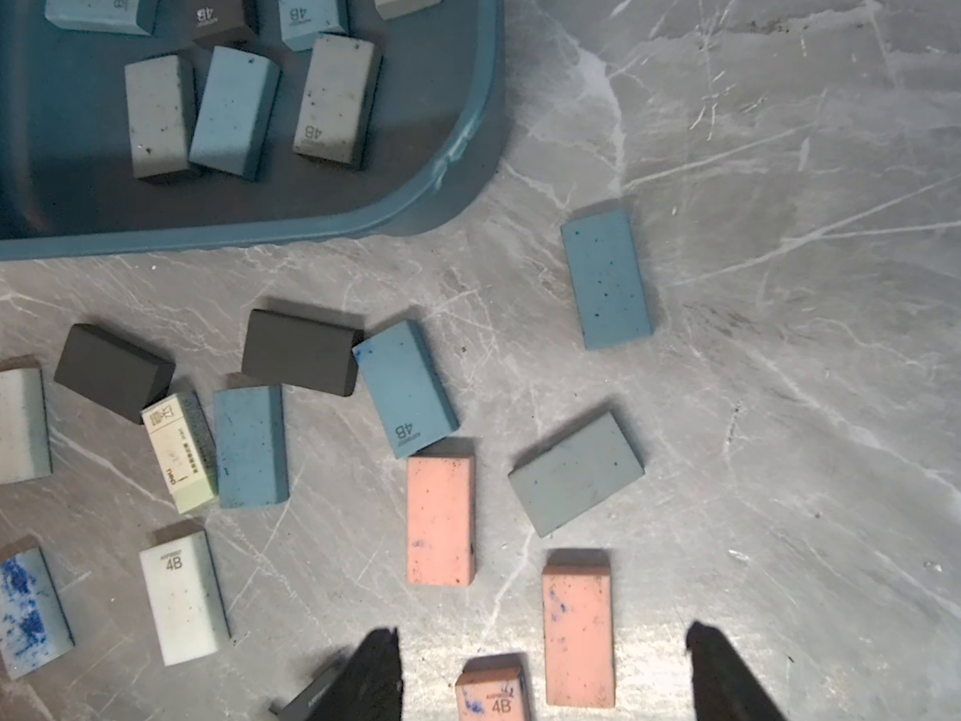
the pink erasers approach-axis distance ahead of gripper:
101 millimeters
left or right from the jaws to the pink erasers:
left
